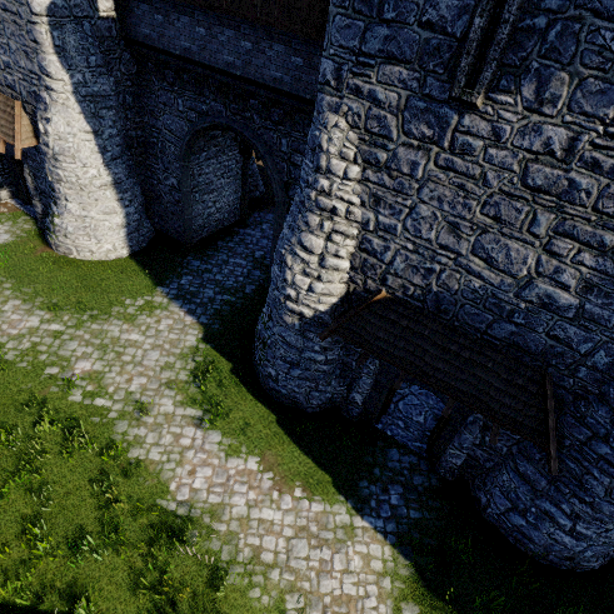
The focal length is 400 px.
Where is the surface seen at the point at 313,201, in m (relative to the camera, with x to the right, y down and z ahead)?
(0.17, -2.66, 9.83)

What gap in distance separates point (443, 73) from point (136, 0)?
1201 cm

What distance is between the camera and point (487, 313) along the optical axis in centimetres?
913

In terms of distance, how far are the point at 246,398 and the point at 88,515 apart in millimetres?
5105

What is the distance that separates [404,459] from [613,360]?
6768mm

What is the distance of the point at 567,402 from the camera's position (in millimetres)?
9207

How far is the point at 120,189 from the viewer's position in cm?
1683

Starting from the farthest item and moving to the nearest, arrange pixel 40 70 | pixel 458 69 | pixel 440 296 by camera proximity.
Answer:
pixel 40 70
pixel 440 296
pixel 458 69

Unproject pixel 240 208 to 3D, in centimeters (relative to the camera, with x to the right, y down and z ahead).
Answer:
(-356, -545, 2160)

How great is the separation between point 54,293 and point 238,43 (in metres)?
11.5

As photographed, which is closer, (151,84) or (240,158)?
(151,84)

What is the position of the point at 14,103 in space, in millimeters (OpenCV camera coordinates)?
(-10999, -7744, 15076)

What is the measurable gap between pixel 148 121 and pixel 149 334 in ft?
29.3

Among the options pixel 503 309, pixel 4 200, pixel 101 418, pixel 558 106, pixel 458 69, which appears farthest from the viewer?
pixel 4 200

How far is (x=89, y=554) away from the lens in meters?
9.90

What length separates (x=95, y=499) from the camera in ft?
35.8

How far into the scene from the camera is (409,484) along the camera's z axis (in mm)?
12200

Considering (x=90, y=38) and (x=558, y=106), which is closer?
(x=558, y=106)

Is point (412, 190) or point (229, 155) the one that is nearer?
point (412, 190)

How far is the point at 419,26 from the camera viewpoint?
6.85 m

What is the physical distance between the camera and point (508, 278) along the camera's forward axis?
8416 mm

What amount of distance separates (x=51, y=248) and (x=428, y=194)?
54.8ft

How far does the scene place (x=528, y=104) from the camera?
259 inches
